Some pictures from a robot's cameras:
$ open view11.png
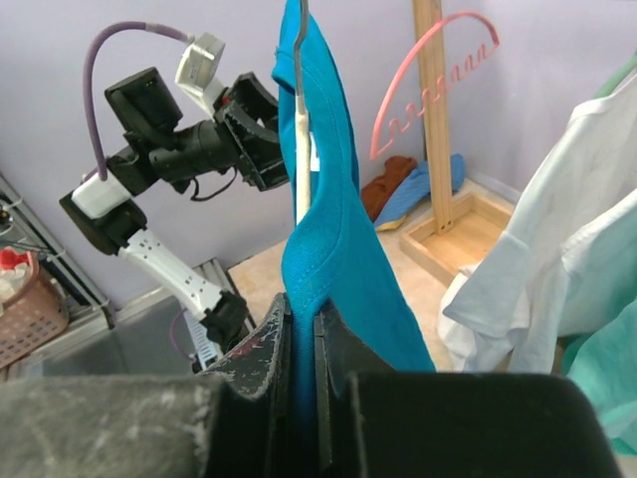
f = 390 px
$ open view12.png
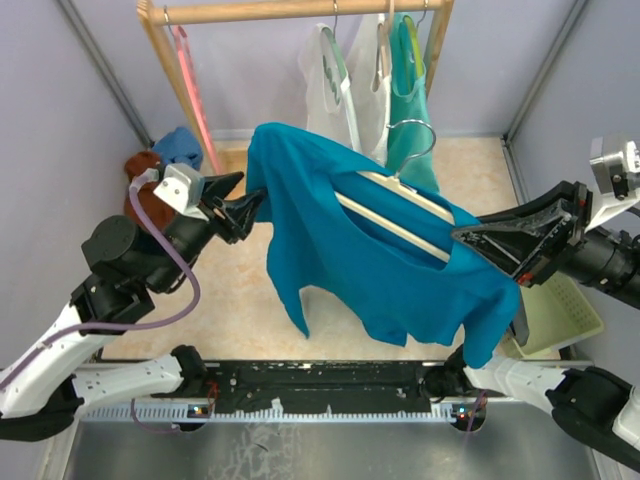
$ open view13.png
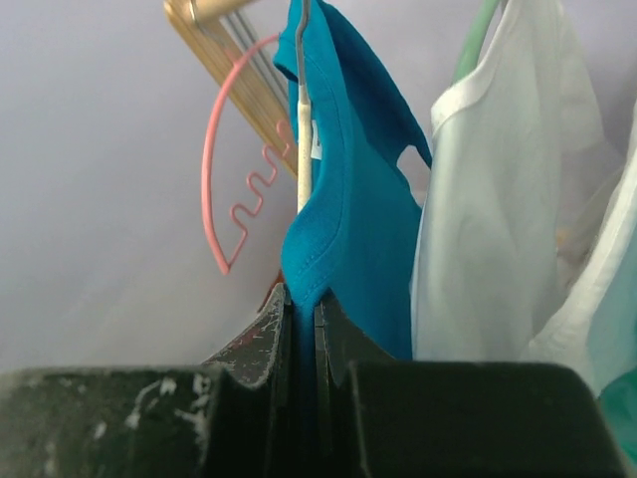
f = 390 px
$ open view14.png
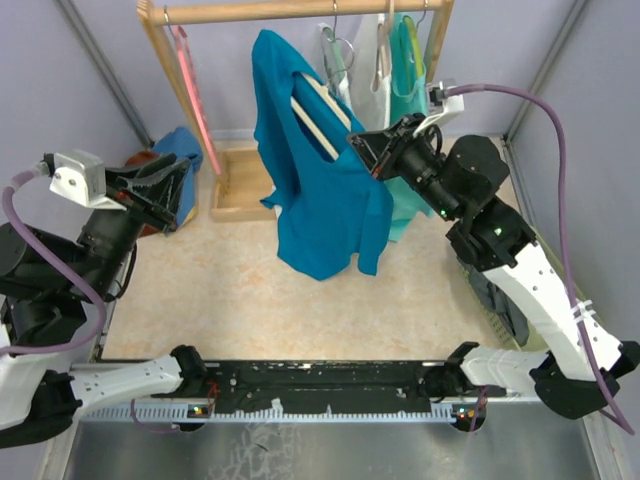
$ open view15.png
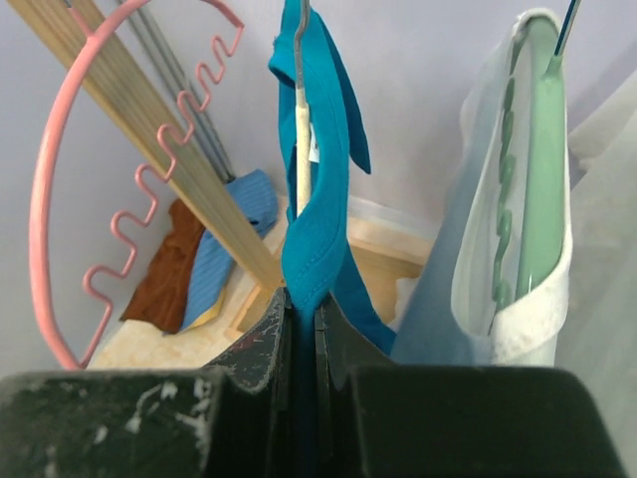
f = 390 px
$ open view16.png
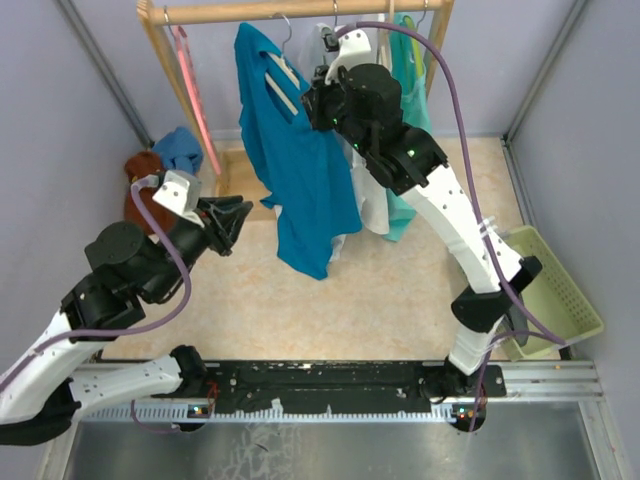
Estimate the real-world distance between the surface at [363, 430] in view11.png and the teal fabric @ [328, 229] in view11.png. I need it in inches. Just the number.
4.0
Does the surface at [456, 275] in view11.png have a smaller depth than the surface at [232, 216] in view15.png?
no
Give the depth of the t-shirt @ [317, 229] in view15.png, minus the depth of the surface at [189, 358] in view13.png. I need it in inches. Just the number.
-28.7
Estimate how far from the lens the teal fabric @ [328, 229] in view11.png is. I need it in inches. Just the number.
5.2
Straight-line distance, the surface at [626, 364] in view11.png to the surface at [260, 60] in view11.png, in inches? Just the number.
32.0
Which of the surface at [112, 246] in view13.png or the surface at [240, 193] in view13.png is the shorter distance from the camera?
surface at [112, 246] in view13.png
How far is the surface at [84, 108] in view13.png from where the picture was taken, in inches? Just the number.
25.1
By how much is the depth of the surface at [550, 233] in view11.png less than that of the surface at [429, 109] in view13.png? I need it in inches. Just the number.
11.0
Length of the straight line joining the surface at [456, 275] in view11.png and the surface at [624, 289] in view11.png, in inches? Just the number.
13.5
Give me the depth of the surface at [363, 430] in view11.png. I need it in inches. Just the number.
1.3
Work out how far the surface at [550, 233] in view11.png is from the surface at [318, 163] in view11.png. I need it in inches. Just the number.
15.5
